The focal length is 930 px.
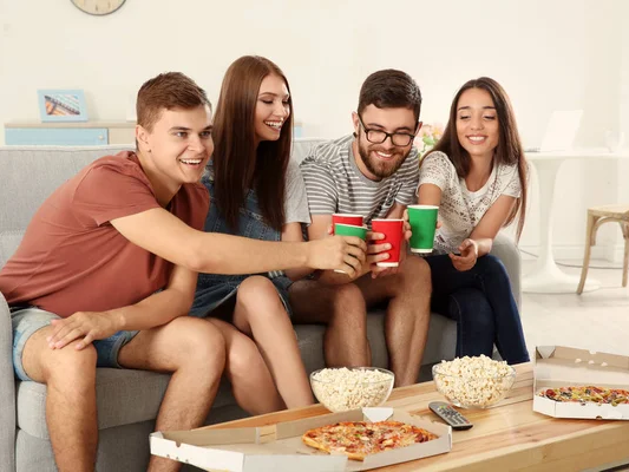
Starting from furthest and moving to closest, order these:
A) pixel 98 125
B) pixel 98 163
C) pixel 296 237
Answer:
1. pixel 98 125
2. pixel 296 237
3. pixel 98 163

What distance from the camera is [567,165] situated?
6139 mm

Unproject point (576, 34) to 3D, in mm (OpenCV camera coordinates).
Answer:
(1699, -1305, 6025)

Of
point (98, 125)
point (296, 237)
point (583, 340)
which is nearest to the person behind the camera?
point (296, 237)

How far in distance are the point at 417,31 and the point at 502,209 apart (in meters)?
3.41

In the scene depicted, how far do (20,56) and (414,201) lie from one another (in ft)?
12.3

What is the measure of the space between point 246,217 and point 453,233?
690 millimetres

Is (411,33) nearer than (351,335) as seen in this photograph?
No

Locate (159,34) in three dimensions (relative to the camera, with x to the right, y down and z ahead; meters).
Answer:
(-0.96, -1.25, 5.81)

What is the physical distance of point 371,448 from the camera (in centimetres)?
154

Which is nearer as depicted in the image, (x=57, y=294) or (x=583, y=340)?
(x=57, y=294)

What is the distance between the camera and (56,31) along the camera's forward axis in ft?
18.7

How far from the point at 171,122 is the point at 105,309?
456mm

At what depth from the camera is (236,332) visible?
7.15 ft

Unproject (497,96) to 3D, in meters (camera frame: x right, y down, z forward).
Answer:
(0.55, -0.42, 2.77)

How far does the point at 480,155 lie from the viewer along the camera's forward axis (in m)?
2.80

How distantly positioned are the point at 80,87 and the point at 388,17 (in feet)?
6.51

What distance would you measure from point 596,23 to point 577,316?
2.44 m

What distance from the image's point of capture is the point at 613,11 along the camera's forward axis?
236 inches

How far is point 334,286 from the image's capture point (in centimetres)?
244

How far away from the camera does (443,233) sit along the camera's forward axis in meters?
2.85

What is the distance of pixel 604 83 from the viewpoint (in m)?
6.04

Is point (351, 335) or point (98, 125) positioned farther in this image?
point (98, 125)
